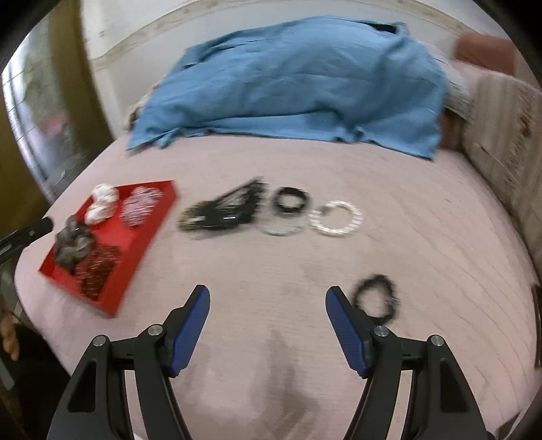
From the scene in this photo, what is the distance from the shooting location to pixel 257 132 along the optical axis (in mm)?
492

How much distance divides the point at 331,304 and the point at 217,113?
59.1 cm

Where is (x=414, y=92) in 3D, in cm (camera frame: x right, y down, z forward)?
(38.7, -37.4, 34.8)

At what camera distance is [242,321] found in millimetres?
193

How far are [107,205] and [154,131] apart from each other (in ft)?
1.311

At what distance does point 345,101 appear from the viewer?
1.352 feet

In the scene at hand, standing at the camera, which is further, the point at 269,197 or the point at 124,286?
the point at 269,197

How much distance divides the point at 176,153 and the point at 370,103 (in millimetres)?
524

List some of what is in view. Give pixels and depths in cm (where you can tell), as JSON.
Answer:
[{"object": "red tray", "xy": [142, 234], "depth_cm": 25.1}, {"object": "bed", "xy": [271, 257], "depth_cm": 24.5}, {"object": "small black band", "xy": [376, 298]}]

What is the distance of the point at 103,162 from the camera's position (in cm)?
56.0

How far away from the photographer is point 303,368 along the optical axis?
0.155 metres

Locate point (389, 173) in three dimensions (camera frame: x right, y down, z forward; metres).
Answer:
(0.236, -0.117, 0.341)

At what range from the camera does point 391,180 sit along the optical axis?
326 millimetres

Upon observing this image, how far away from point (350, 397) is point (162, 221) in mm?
335

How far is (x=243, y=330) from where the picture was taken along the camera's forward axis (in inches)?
7.28

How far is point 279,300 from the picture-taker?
0.206 metres

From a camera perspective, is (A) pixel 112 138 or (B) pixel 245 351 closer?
(B) pixel 245 351

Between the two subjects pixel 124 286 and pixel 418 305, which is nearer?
pixel 418 305
